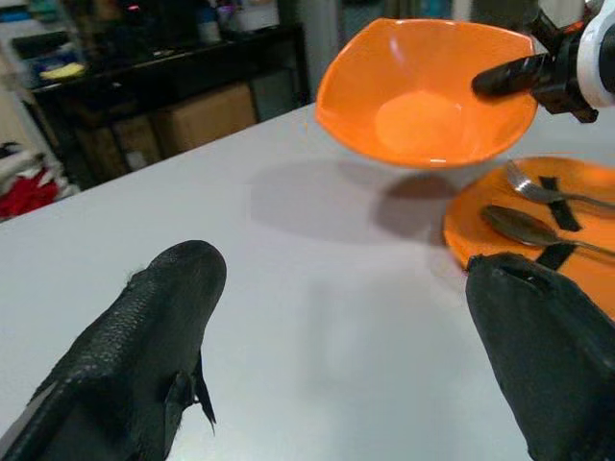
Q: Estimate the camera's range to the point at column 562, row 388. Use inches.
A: 2.7 in
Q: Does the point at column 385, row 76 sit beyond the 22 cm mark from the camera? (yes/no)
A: Yes
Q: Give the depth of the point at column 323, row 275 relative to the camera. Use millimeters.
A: 354 mm
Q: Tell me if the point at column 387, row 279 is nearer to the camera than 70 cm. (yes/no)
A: Yes
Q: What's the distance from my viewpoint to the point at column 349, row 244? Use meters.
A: 0.388 m
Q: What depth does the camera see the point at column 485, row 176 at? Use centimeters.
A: 41.4 cm
